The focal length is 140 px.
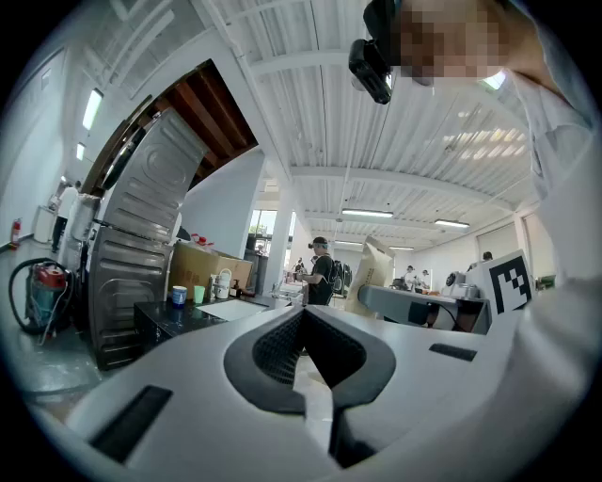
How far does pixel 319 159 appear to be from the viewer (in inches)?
86.68

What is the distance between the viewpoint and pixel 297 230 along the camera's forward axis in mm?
4911

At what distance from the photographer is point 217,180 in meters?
1.948

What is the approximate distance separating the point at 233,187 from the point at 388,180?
243.4 cm

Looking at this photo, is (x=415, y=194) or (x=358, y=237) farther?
(x=358, y=237)

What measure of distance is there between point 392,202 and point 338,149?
202.4 cm

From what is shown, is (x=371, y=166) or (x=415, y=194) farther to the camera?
(x=415, y=194)

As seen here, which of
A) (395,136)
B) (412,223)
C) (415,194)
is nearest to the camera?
(395,136)

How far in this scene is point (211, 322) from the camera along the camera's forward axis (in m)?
0.545

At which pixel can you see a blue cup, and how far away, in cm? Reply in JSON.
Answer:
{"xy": [179, 294], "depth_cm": 55.8}

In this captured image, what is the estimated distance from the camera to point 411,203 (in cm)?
284.7

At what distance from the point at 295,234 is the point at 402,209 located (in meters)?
3.347

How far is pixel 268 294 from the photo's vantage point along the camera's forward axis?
1777mm

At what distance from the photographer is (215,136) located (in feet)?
4.632

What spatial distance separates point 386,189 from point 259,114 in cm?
264.4

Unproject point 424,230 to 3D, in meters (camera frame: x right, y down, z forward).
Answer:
(3.833, -0.243, 3.645)

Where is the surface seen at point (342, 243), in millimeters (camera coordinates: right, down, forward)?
(1317, 178, 4528)

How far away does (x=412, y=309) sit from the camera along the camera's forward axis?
10.1 centimetres
